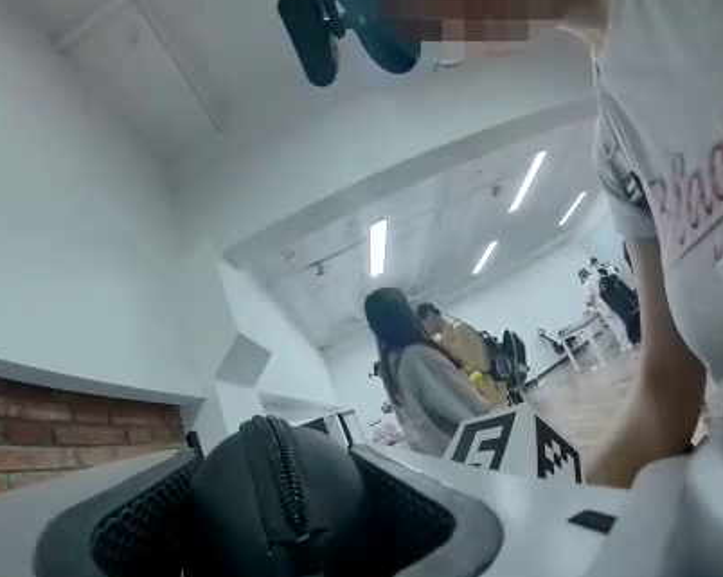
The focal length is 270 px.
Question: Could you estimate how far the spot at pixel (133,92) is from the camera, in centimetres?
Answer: Around 87.8cm.

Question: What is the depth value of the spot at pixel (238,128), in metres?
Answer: Around 1.473m.

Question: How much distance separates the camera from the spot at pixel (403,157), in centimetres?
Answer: Around 133.8cm.

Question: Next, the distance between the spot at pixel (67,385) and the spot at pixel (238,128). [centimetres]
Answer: Around 167.7cm.

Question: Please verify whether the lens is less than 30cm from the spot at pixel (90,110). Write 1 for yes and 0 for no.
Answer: 0

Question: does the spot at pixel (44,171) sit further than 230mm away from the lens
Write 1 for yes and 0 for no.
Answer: 1

